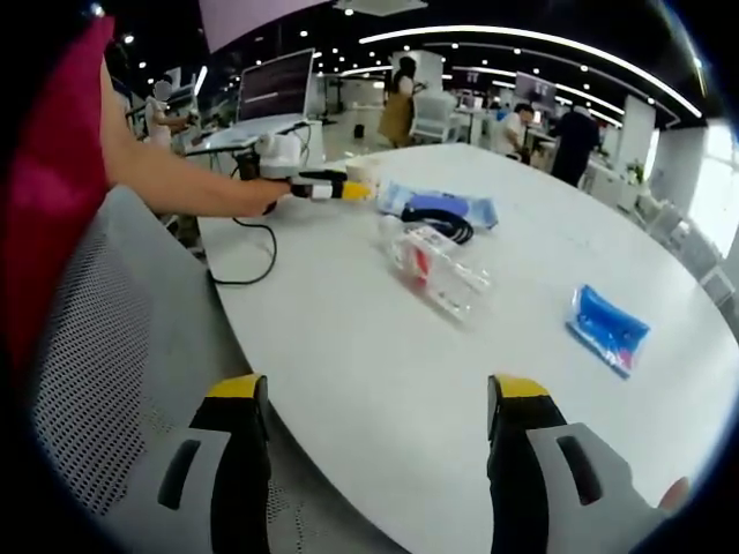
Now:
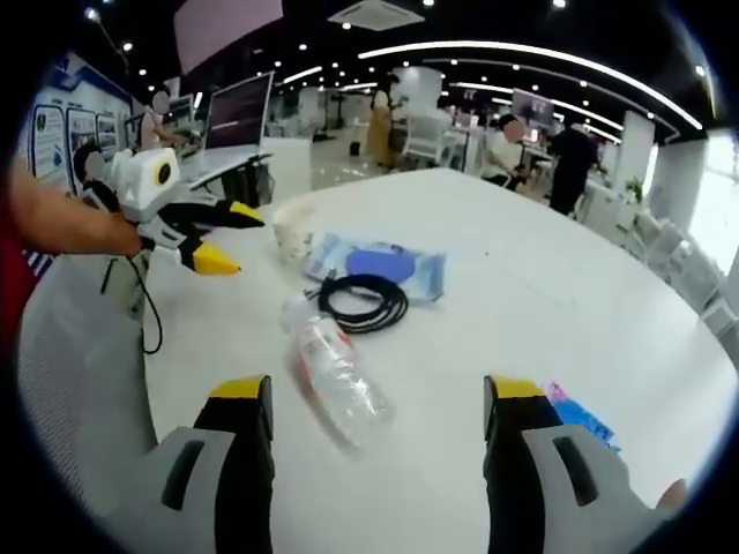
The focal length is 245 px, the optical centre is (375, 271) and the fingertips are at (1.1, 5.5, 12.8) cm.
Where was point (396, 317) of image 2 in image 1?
[468, 236]
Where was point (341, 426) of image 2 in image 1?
[448, 308]
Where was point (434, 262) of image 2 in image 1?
[484, 203]
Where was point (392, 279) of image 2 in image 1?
[456, 213]
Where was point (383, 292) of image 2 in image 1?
[452, 221]
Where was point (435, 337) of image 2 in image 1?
[496, 254]
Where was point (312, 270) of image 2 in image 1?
[385, 207]
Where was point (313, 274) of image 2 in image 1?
[386, 210]
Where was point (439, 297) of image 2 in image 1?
[493, 225]
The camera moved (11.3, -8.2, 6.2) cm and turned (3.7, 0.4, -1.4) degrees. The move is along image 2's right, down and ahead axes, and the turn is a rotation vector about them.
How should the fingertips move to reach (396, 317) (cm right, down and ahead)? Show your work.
In image 1: (468, 236)
Lens distortion: too large to triangulate
Estimated depth ~ 29.0 cm
Right of the camera = (x - centre x) * depth / focal length = (396 - 375) * 29.0 / 245 = 2.5 cm
Down from the camera = (y - centre y) * depth / focal length = (317 - 271) * 29.0 / 245 = 5.4 cm
From the fingertips = (right, down, depth) - fingertips = (2.5, 5.4, 29.0) - (1.1, 5.5, 12.8) = (1.4, -0.1, 16.2) cm
Between the fingers? no
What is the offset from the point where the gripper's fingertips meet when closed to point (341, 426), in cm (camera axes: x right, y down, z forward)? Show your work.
In image 1: (448, 308)
Lens distortion: too large to triangulate
Estimated depth ~ 18.0 cm
Right of the camera ~ -3.0 cm
Down from the camera ~ 13.4 cm
From the fingertips = (right, down, depth) - fingertips = (-3.0, 13.4, 18.0) - (1.1, 5.5, 12.8) = (-4.1, 7.9, 5.2) cm
Between the fingers? no
